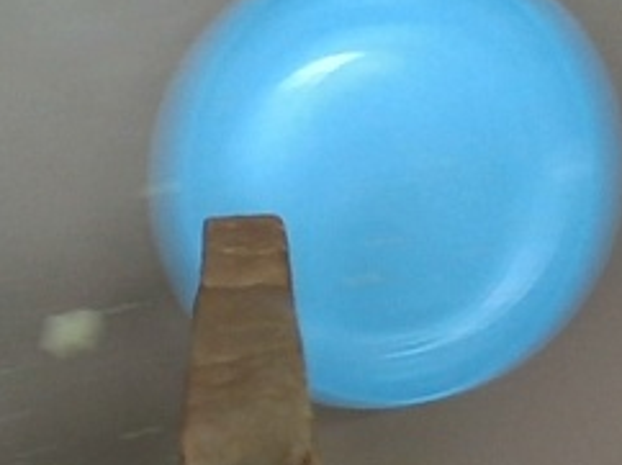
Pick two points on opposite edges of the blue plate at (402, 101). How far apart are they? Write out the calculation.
Physical span ≈ 20.5 cm
Opposite edges: (207, 35), (580, 301)
Apparent span = √((580 - 207)² + (301 - 35)²) = 458 px
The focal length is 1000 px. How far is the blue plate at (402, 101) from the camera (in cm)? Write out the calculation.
Depth = focal length × physical span / apparent span = 1000 × 20.5 / 458 = 44.8 cm
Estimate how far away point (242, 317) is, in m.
0.17
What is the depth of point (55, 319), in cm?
44.3
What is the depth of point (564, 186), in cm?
45.6
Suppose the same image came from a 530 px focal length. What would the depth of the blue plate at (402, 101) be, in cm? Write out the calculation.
Depth = focal length × physical span / apparent span = 530 × 20.5 / 458 = 23.7 cm
